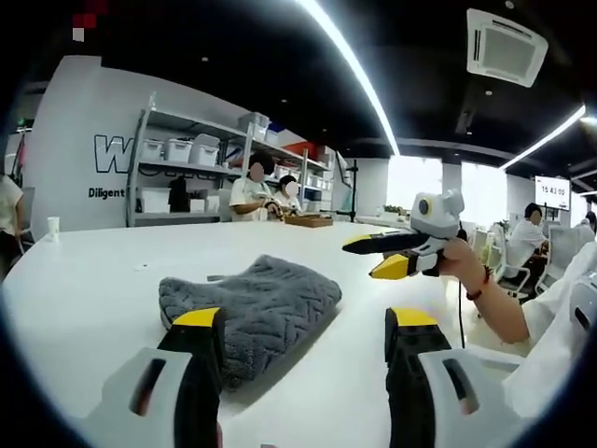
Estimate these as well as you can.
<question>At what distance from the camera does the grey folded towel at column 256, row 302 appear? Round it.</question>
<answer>about 22 cm</answer>
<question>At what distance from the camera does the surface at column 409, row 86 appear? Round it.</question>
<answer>about 222 cm</answer>
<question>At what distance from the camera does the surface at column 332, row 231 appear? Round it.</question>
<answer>about 129 cm</answer>
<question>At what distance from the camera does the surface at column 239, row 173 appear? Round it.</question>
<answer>about 252 cm</answer>
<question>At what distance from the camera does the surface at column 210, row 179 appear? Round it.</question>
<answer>about 278 cm</answer>
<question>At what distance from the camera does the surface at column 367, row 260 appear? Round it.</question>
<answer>about 61 cm</answer>
